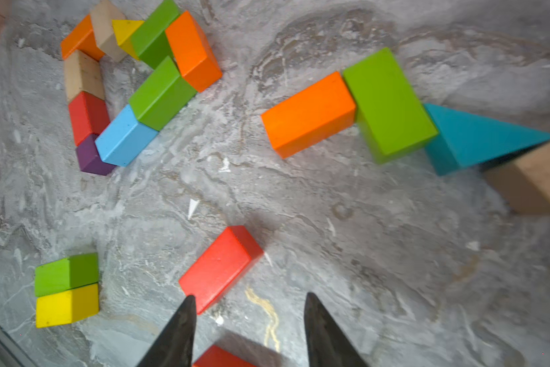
> Quick one: depth of the green brick @ (64,275)? I need it in m. Roughly is fine. Number only.
0.23
> Quick one: depth of the red block @ (232,254)? I need it in m. Roughly is fine. Number only.
0.16
> I want to know how far the green brick @ (64,275) is from the red block @ (232,254). I need it in m. Roughly is fine. Number only.
0.19
> Determine whether the green brick @ (64,275) is wider than 0.07m. (Y/N)
N
> Along the viewing direction, how far away is the orange brick @ (314,114)? I need it in m. Roughly is fine. Number only.
0.15
